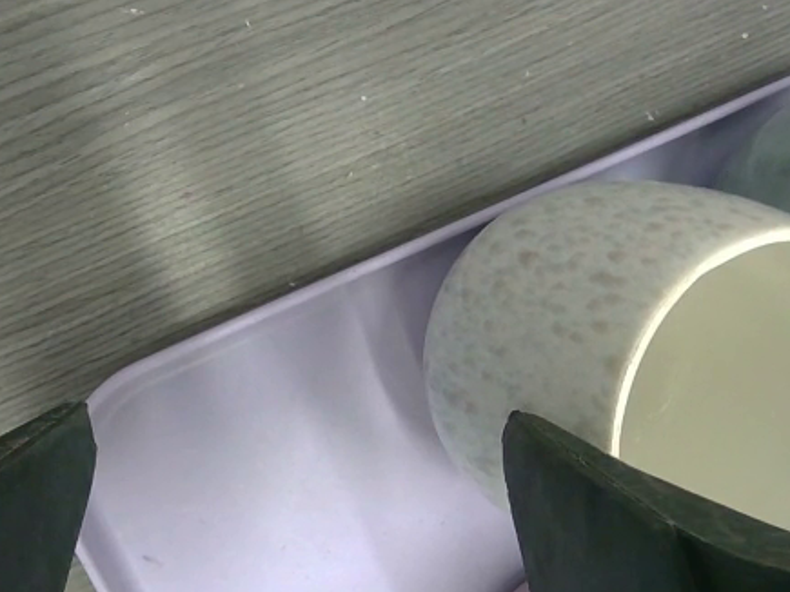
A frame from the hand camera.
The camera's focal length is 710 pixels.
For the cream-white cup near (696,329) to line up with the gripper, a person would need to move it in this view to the left.
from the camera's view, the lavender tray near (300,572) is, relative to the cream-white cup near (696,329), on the left.
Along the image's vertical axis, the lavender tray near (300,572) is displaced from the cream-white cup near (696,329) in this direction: down.
